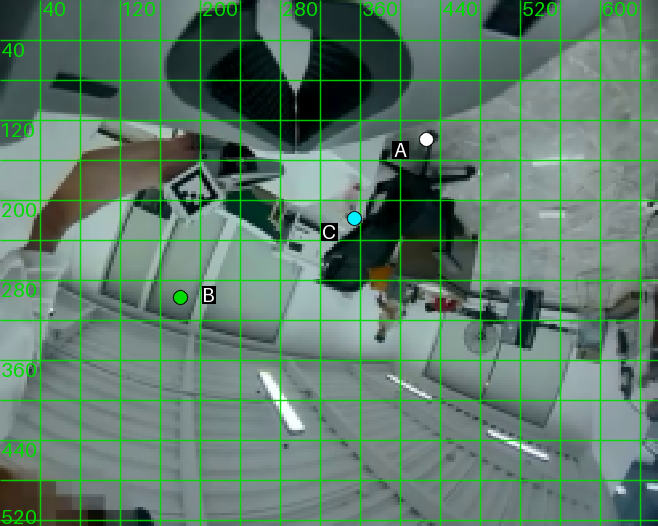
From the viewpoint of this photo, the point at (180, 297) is 10 ft away.
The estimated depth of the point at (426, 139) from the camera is 4 ft.
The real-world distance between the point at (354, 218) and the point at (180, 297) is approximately 10 ft.
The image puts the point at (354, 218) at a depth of 9 ft.
